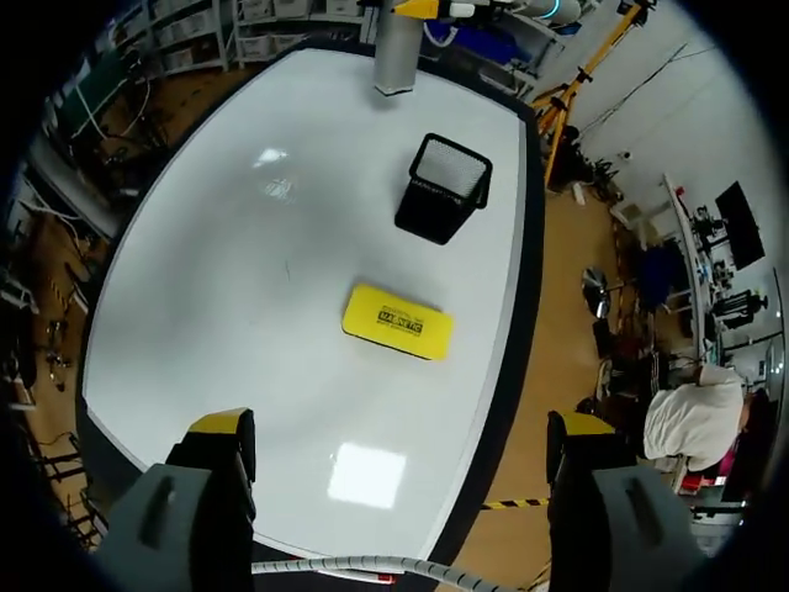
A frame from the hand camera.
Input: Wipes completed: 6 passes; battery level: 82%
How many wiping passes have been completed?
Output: 6 passes
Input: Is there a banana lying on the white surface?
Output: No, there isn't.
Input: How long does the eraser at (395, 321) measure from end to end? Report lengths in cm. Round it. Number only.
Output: 11
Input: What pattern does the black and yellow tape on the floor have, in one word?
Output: Striped
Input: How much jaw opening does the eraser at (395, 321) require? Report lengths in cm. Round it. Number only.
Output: 5
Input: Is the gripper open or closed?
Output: The gripper is open.
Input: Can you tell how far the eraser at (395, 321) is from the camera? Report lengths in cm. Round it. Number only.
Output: 26
